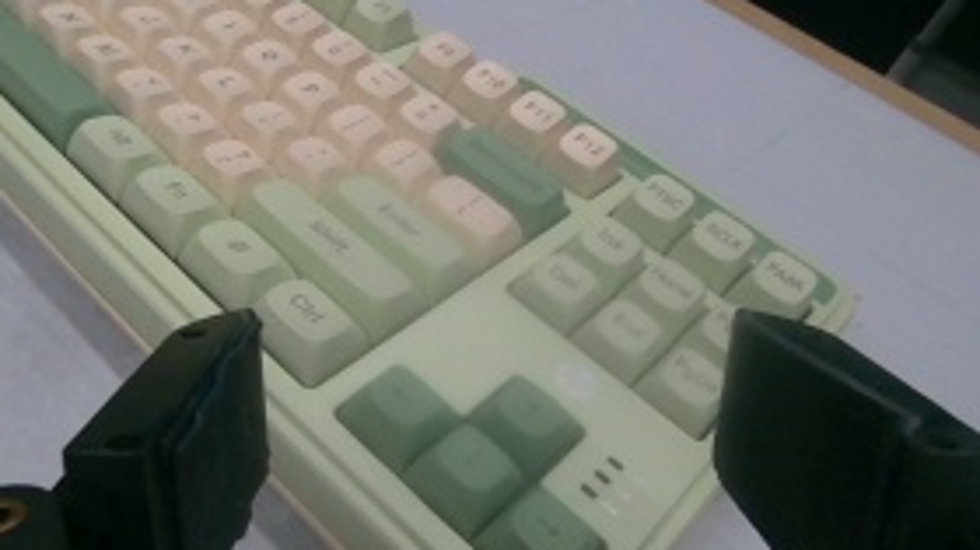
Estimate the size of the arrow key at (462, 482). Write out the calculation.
Actual size ≈ 1.8 cm
Edges: (434, 511), (498, 447)
Apparent size = √((498 - 434)² + (511 - 447)²) = 91 px
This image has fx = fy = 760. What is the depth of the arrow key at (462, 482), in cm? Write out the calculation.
Distance from the camera = focal length × actual size / apparent size = 760 × 1.8 / 91 = 15.0 cm
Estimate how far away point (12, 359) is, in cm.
17.1
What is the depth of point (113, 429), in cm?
7.2
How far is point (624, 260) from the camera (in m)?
0.191
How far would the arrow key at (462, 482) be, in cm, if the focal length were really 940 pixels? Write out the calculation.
Distance from the camera = focal length × actual size / apparent size = 940 × 1.8 / 91 = 18.6 cm
